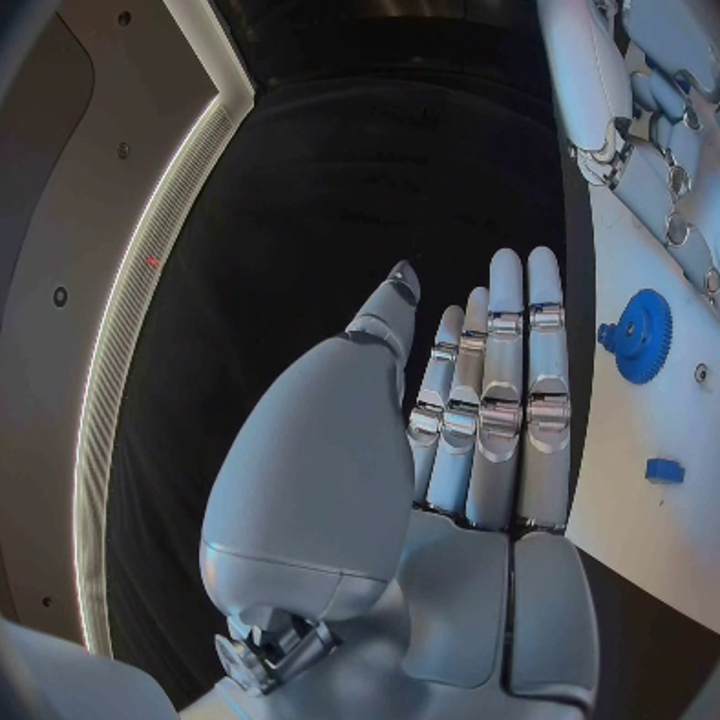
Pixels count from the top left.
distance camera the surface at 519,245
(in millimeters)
503
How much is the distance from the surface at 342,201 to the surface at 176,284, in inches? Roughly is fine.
28
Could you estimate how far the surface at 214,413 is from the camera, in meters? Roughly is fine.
0.65
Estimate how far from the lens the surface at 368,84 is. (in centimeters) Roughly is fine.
73
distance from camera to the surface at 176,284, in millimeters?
828
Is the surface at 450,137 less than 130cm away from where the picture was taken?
yep
